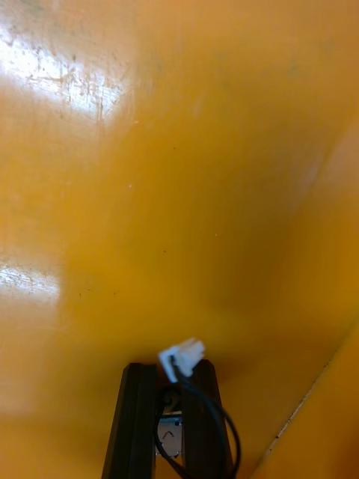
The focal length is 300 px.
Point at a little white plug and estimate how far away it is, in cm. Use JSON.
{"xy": [182, 355], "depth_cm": 9.7}
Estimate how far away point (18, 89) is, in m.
0.07
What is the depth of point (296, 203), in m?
0.08
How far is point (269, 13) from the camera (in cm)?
6.6
